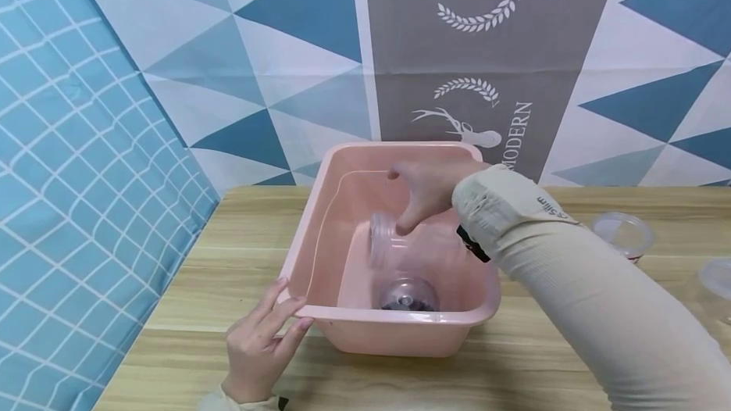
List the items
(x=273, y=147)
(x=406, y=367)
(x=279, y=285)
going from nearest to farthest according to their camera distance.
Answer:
1. (x=279, y=285)
2. (x=406, y=367)
3. (x=273, y=147)

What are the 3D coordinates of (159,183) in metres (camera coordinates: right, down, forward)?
(-0.348, -0.039, 0.649)

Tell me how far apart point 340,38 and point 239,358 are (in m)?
0.472

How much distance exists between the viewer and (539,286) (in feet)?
0.756

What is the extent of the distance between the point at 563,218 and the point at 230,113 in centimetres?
58.6

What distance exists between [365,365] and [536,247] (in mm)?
328

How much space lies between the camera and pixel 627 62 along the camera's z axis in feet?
1.651

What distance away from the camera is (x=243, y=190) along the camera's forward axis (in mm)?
793

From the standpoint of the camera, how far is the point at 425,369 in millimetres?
454

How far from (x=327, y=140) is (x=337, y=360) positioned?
419 millimetres

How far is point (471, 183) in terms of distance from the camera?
0.268m

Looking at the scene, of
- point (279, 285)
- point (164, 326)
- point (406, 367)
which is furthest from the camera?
point (164, 326)

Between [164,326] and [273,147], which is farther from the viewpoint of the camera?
[273,147]

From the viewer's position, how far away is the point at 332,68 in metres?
0.571

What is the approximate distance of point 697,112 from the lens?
1.770 ft

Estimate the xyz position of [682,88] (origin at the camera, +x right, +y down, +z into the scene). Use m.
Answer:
(0.469, -0.192, 0.522)

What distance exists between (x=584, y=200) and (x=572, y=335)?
532 millimetres

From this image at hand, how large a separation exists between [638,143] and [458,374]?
0.517 metres

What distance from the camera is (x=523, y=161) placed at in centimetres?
65.0

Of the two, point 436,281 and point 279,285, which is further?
point 436,281

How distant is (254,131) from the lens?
70.1 cm

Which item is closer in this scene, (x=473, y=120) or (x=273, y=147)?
(x=473, y=120)

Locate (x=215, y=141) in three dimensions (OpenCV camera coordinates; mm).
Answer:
(-281, -132, 718)
